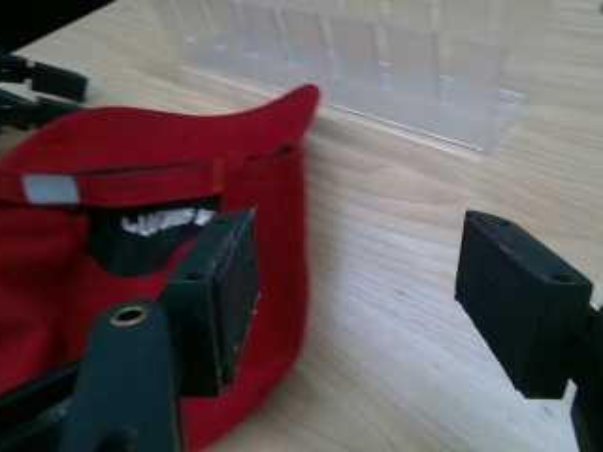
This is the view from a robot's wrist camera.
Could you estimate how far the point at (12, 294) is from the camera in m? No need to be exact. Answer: Looks like 0.18 metres.
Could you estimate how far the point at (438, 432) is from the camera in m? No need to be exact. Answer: Looks like 0.15 metres.
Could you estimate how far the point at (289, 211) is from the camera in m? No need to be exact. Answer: Looks like 0.19 metres.
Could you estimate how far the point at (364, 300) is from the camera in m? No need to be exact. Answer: Looks like 0.19 metres.
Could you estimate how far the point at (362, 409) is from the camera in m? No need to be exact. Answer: Looks like 0.16 metres.
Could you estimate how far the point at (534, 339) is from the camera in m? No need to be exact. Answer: Looks like 0.07 metres.
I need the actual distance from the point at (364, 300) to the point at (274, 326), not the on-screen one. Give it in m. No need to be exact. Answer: It's about 0.04 metres.
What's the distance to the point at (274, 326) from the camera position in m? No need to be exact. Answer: The camera is 0.18 metres from the point at (274, 326).
